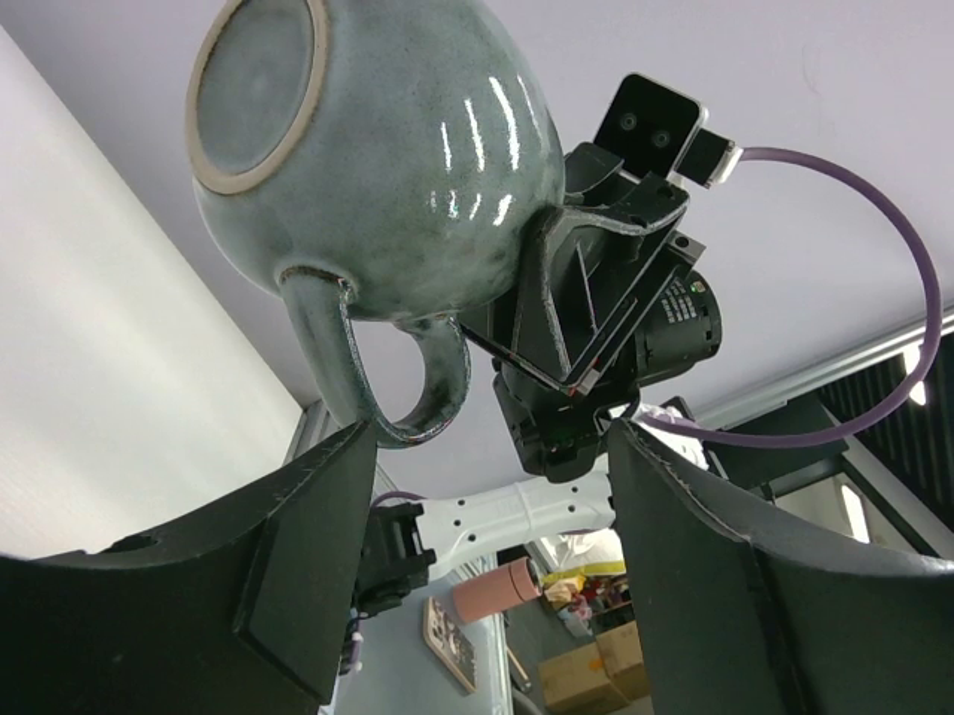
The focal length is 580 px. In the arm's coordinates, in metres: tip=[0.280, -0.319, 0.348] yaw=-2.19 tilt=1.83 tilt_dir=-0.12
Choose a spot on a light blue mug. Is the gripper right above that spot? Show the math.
Light blue mug: pixel (376, 155)
Where the gripper would land: left of the image
Gap right in the image ≈ -0.071 m (as if seen from straight overhead; perspective puts the point's pixel right of the landing spot)
Gap up in the image ≈ -0.002 m
Image right, in the arm's axes = (cos(yaw), sin(yaw)) = (cos(-2.19), sin(-2.19)) = (-0.580, -0.814)
Image up, in the arm's axes = (-sin(yaw), cos(yaw)) = (0.814, -0.580)
Move = gap right × image right + gap up × image up = -0.071 × (-0.580, -0.814) + (-0.002) × (0.814, -0.580) = (0.040, 0.059) m
New position = tip + move = (0.280, -0.319) + (0.040, 0.059) = (0.320, -0.260) m
Distance to move = √(0.040² + 0.059²) = 0.071 m
Lined up (within 0.02 m)? 0.071 ≥ 0.02, so no
